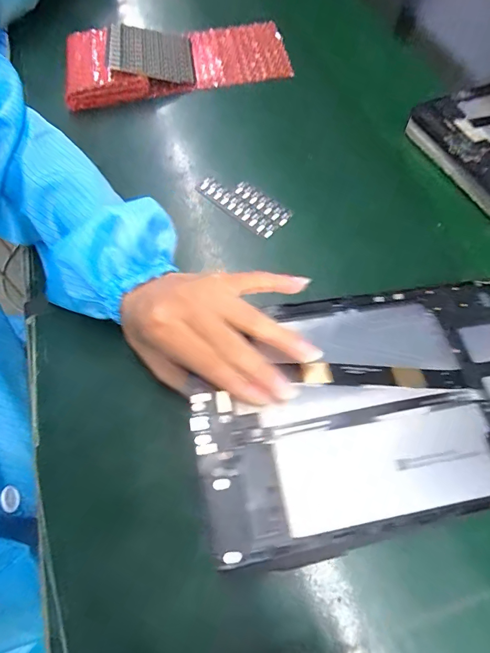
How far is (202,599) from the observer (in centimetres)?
25.1

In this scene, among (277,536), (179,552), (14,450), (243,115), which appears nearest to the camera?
(277,536)

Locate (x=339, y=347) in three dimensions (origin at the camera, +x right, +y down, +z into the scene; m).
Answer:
(0.064, 0.014, 0.263)

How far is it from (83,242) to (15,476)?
0.197 metres

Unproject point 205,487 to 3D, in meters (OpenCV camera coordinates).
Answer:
(-0.023, 0.092, 0.222)

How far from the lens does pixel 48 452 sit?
291mm

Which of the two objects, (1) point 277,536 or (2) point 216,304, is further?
(2) point 216,304

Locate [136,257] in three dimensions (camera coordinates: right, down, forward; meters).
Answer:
(-0.079, -0.050, 0.280)

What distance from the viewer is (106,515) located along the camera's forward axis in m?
0.275

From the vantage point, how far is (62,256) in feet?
0.916

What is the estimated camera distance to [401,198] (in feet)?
1.538

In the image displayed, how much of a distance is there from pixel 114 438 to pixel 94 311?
99mm

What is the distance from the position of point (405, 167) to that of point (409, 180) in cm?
1.5

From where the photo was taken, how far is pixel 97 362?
0.323 meters

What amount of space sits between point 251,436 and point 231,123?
26.19 inches

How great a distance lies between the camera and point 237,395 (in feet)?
0.781

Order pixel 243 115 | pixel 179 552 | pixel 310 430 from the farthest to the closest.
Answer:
pixel 243 115
pixel 179 552
pixel 310 430

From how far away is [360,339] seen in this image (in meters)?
0.267

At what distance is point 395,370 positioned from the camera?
0.845 ft

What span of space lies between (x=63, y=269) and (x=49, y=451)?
13.7 centimetres

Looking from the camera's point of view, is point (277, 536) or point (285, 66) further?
point (285, 66)

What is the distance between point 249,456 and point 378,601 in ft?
0.392

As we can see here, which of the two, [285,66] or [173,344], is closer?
[173,344]
